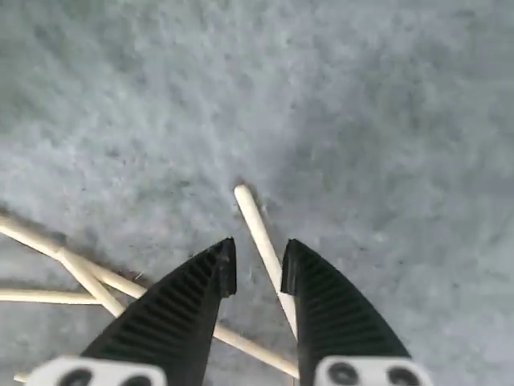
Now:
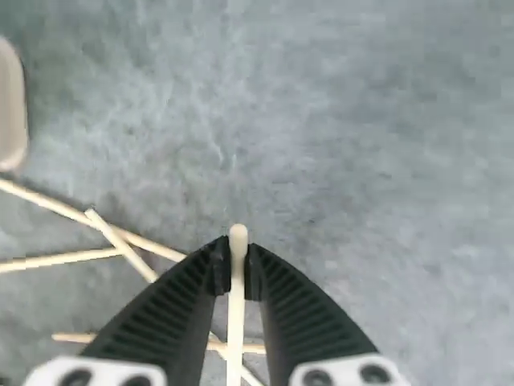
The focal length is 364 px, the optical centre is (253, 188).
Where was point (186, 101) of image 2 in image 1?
[192, 121]
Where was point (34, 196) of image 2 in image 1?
out of view
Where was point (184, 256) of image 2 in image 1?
hidden
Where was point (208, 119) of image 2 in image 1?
[222, 148]
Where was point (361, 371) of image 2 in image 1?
on the gripper
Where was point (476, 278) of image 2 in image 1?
out of view
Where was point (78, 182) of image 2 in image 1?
[45, 209]
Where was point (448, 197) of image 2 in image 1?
out of view
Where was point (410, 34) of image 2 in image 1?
out of view
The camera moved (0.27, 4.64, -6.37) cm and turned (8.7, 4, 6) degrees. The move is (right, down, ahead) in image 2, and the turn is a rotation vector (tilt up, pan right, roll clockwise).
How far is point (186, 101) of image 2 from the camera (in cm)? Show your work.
In image 1: (192, 121)
Lens distortion: small
Corrected for the turn = (192, 121) rotated by (-8.7, -4, -6) degrees = (163, 184)
Disparity in y = 184 - 101 = 83 px
Pixels from centre = 184 - 188 = -4 px
Depth = (focal length · move down - pixels from centre · move ahead) / disparity = (364 · 4.64 - (-4) · (-6.37)) / 83 = (1688.96 - 25.48) / 83 = 1663.48 / 83 = 20.0 cm
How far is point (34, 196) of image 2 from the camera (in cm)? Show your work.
In image 1: out of view, so can't triangulate
Depth by eye ≈ 21.4 cm
